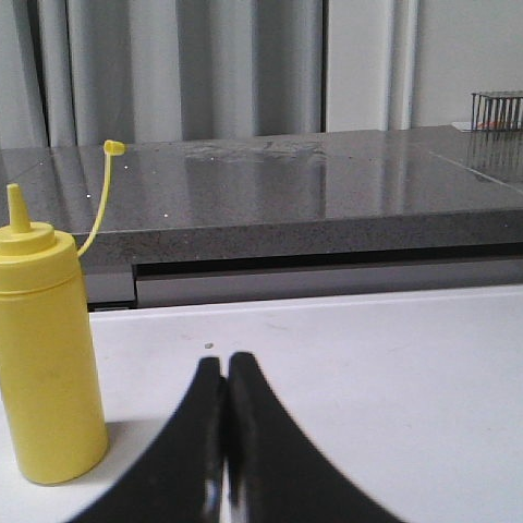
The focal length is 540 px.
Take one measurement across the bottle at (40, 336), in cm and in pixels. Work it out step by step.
Actual span ~ 20.0 cm
Endpoints: (10, 184), (68, 478)
Span in the image = sqrt((68 - 10)**2 + (478 - 184)**2) = 300 px
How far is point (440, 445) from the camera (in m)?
0.380
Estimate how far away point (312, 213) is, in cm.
60.6
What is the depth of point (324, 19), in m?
1.100
